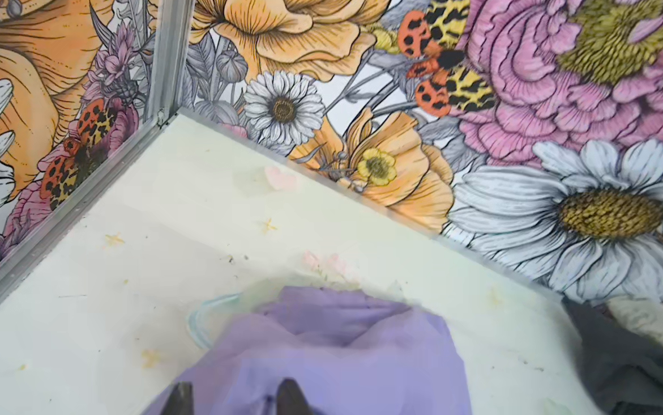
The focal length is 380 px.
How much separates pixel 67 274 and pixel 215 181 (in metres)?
0.225

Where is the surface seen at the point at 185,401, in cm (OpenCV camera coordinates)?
(-3.3, 4.0, 8.1)

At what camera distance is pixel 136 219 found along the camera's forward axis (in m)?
0.424

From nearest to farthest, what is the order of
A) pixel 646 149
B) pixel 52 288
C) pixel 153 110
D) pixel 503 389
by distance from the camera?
pixel 52 288
pixel 503 389
pixel 646 149
pixel 153 110

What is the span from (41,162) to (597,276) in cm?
76.8

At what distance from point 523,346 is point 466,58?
1.139ft

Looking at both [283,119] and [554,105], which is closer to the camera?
[554,105]

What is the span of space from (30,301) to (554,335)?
0.647 meters

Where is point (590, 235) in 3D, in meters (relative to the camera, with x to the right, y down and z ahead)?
(0.337, 0.033, 0.630)

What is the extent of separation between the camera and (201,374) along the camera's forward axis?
0.850ft

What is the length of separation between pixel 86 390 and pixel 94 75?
0.320 m

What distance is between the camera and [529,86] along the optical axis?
0.522 m

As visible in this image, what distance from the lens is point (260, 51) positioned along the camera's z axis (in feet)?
1.778

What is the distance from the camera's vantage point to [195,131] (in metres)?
0.563

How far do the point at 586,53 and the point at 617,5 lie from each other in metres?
0.045

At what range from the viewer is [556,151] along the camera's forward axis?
22.23 inches

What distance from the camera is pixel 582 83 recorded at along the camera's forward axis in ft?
1.678

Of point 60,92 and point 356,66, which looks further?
point 356,66

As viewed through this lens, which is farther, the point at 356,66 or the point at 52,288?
the point at 356,66

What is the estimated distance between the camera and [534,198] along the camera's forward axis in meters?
0.611

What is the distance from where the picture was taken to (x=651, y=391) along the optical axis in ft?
1.740

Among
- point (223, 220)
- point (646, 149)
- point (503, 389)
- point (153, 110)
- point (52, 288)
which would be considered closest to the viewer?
point (52, 288)

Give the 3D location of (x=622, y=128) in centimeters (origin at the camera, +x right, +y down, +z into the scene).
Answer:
(32.2, -8.8, 53.7)
